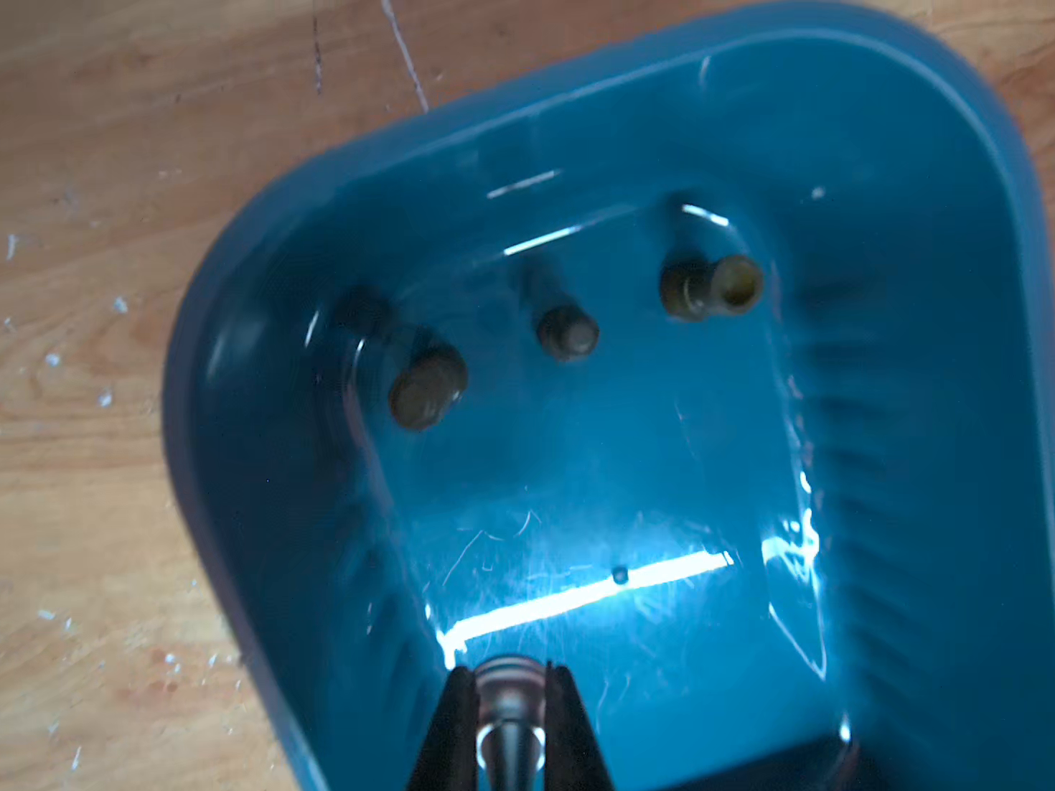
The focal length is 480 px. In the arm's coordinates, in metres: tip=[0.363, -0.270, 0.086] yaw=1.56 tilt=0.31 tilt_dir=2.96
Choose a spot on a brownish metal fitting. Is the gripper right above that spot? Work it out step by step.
Brownish metal fitting: pixel (704, 291)
Spot straight below the gripper: (503, 689)
Gap right in the picture ≈ 0.054 m
Gap up in the picture ≈ 0.076 m
Picture right, in the arm's axes = (cos(yaw), sin(yaw)) = (cos(1.56), sin(1.56)) = (0.011, 1.000)
Picture up, in the arm's axes = (-sin(yaw), cos(yaw)) = (-1.000, 0.011)
Move = gap right × picture right + gap up × picture up = 0.054 × (0.011, 1.000) + 0.076 × (-1.000, 0.011) = (-0.075, 0.055) m
New position = tip + move = (0.363, -0.270) + (-0.075, 0.055) = (0.288, -0.215) m
Length of the move = √((-0.075)² + 0.055²) = 0.093 m
Lined up (within 0.02 m)? 0.093 ≥ 0.02, so no
